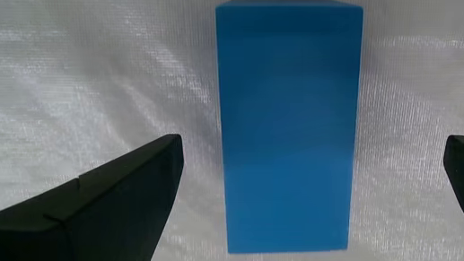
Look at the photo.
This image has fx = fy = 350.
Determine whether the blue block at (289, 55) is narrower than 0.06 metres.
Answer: Yep.
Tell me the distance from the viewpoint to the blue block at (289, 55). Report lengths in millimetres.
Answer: 96 millimetres from the camera.
